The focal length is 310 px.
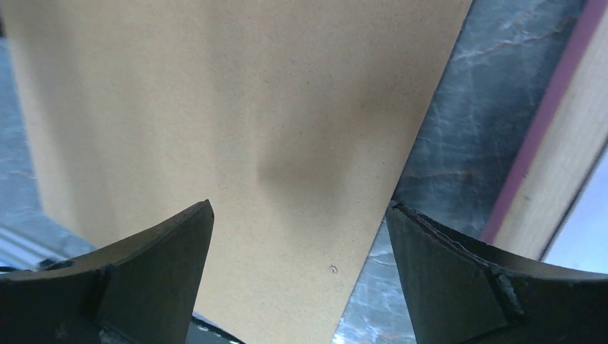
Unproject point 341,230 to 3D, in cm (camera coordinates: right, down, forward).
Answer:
(2.1, 3.1, 17.0)

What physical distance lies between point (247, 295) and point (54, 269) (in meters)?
0.17

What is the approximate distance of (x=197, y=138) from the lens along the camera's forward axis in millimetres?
191

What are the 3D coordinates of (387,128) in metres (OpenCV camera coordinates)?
(0.038, -0.020, 0.140)

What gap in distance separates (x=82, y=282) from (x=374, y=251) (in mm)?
134

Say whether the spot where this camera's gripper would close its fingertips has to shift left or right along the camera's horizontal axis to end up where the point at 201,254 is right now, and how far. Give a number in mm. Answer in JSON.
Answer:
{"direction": "left", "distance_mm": 41}

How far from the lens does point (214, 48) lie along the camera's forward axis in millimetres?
164

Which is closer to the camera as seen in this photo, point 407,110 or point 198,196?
point 407,110

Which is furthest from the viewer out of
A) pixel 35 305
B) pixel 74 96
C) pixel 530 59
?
pixel 74 96

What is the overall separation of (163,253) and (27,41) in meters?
0.24

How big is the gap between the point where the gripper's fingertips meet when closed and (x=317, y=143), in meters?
0.03

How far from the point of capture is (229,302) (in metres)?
0.24

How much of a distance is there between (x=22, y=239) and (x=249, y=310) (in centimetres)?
32.5

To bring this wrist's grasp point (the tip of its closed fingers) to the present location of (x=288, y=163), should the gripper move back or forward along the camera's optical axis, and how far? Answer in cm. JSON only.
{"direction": "forward", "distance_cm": 2.0}

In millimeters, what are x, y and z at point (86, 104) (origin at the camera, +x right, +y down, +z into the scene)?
(-159, -50, 226)

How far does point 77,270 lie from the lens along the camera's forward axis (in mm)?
68

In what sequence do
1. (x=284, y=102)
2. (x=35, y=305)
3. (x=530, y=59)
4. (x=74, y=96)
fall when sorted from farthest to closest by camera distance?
(x=74, y=96) → (x=284, y=102) → (x=530, y=59) → (x=35, y=305)

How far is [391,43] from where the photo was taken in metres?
0.13

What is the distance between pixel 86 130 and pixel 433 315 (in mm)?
263

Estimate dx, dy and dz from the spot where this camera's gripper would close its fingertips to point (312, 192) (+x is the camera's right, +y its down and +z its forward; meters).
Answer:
(0.007, -0.006, 0.020)

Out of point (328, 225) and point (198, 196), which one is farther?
point (198, 196)

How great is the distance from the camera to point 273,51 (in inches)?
5.93

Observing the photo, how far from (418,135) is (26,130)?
33.2 cm

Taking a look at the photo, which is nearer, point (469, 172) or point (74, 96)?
point (469, 172)

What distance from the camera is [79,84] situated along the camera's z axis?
221mm

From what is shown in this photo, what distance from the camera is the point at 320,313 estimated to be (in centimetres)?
19.9

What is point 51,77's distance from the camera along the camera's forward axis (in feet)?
0.76
